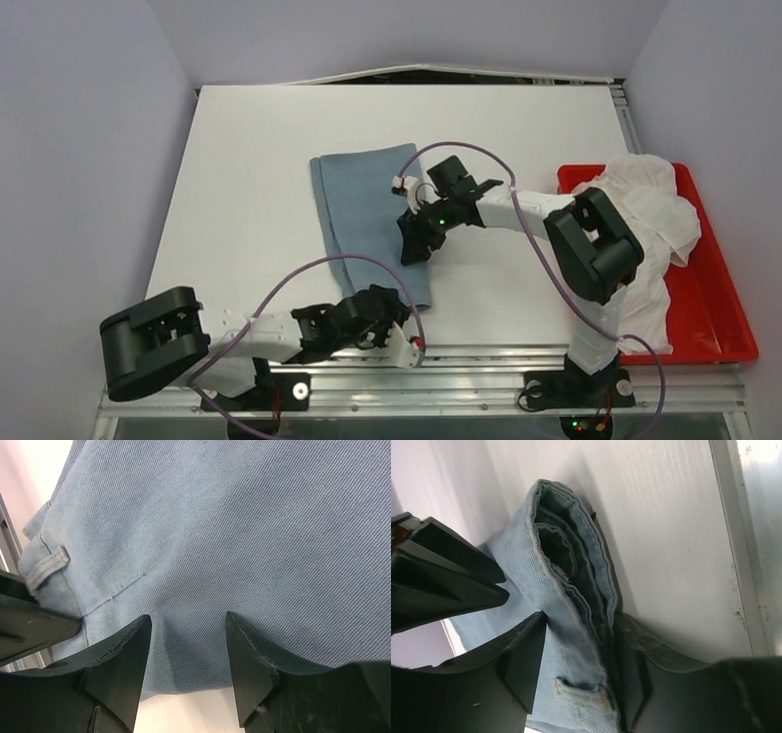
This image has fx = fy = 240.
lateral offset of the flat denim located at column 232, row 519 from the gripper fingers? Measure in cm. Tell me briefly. Should be 2.4 centimeters to the right.
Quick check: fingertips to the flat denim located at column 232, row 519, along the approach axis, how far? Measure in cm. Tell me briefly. 2.9 centimeters ahead.
